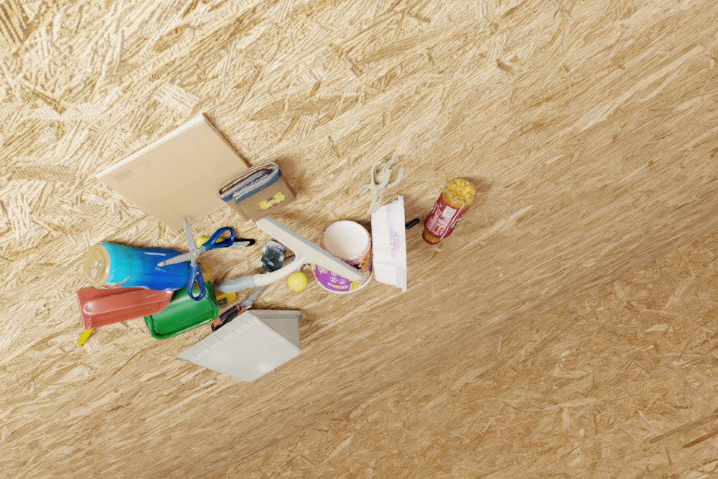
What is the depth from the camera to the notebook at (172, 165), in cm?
89.8
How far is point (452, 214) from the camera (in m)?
1.27
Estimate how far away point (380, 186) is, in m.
1.07
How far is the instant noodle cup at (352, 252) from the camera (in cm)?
122.4
